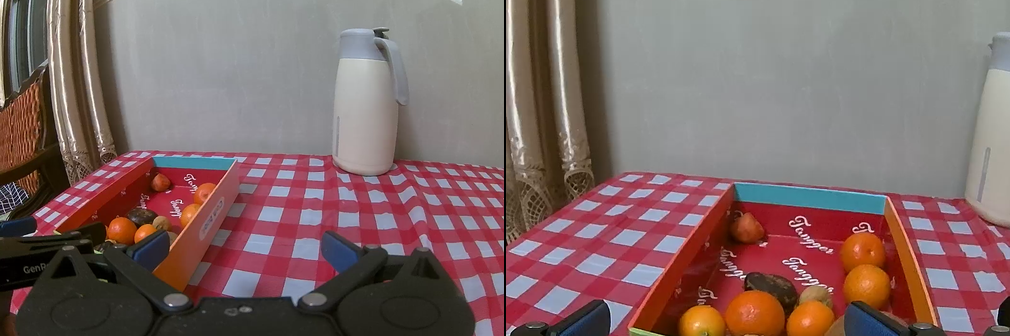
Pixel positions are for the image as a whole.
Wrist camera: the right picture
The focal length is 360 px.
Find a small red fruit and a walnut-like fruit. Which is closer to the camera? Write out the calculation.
Small red fruit: at (745, 227), depth ≈ 36.3 cm
Walnut-like fruit: at (817, 294), depth ≈ 25.1 cm
Compare the depths: 25.1 < 36.3
Answer: walnut-like fruit
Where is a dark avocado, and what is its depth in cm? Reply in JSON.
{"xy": [770, 286], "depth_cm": 25.8}
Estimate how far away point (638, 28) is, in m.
0.57
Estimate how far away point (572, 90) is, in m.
0.58
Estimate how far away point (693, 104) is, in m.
0.60
